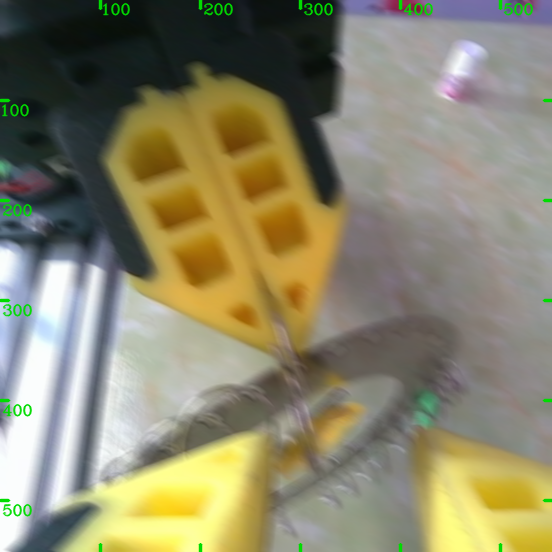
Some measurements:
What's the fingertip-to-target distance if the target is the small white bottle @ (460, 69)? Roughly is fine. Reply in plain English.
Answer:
About 17 in from the small white bottle @ (460, 69).
